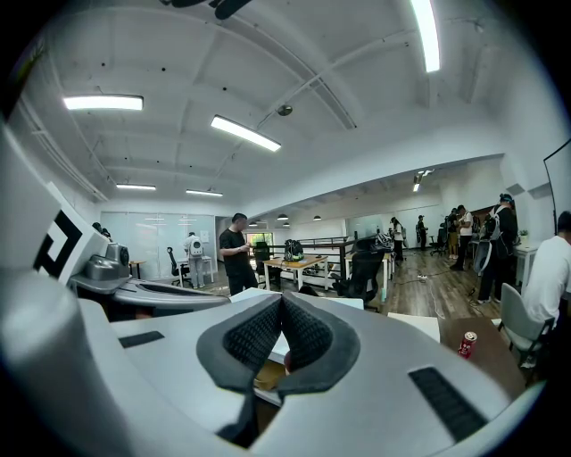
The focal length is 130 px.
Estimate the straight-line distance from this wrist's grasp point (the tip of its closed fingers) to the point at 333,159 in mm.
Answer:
3262

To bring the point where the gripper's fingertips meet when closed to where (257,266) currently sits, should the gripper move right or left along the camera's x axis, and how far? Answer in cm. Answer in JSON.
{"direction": "left", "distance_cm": 68.5}

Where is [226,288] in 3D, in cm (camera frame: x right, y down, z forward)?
(-155.3, 166.1, 324.0)

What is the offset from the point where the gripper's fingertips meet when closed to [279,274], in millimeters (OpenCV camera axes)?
(-113, 1150, 3153)

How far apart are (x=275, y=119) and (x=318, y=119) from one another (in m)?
0.906

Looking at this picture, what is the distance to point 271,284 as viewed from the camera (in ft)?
10.567

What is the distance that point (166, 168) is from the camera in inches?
129.17

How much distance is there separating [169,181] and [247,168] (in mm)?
3112

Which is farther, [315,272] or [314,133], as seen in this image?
[315,272]

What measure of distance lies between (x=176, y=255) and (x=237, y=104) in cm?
493.2

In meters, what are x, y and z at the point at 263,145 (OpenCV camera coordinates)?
(-0.355, -1.386, 2.074)

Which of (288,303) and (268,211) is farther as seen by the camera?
(268,211)

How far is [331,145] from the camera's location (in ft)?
9.002

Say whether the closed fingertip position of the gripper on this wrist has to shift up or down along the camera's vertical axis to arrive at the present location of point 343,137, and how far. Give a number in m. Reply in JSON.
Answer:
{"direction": "up", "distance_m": 2.019}

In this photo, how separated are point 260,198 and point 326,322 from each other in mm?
4772

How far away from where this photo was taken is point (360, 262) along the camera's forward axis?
1393 millimetres

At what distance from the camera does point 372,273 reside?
1446 mm

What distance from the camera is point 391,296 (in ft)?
6.093

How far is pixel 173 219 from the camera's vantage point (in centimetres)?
415.6

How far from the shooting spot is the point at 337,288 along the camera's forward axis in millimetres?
1702

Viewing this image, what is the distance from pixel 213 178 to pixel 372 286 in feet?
17.927

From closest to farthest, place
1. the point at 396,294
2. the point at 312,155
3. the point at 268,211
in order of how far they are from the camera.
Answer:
the point at 396,294
the point at 312,155
the point at 268,211

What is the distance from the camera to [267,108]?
6.799 ft

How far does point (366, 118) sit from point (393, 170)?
1296 millimetres

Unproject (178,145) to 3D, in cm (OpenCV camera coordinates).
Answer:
(-268.7, -205.2, 259.9)

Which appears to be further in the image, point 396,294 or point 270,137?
point 270,137

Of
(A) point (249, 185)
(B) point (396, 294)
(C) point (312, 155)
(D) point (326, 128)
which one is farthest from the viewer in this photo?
(A) point (249, 185)
